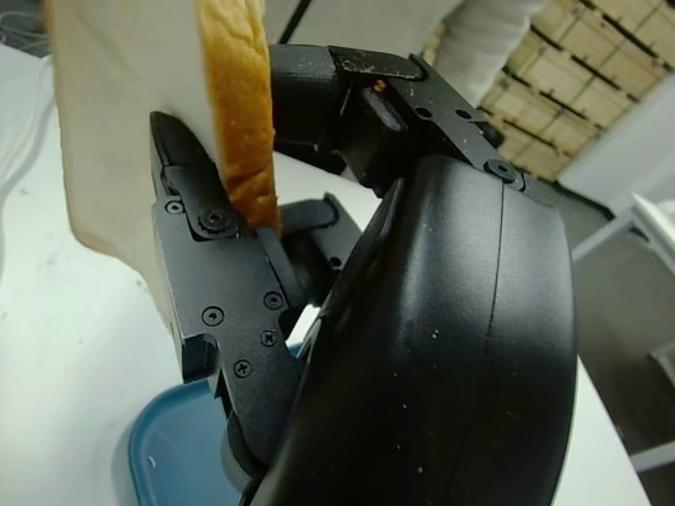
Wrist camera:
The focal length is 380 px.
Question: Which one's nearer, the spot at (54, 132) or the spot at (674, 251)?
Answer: The spot at (54, 132)

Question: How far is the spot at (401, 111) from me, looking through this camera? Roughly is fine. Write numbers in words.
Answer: Ninety-seven millimetres

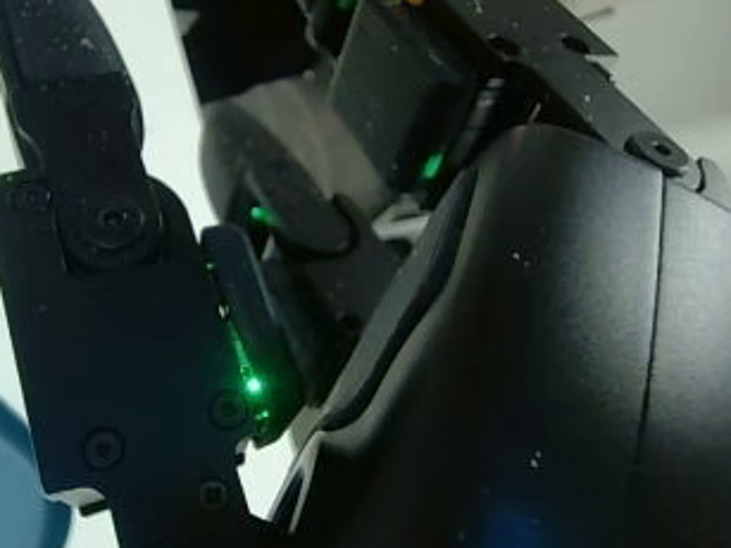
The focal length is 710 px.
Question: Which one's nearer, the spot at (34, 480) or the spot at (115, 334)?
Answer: The spot at (115, 334)

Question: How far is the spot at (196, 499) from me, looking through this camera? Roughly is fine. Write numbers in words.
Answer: Seventy millimetres

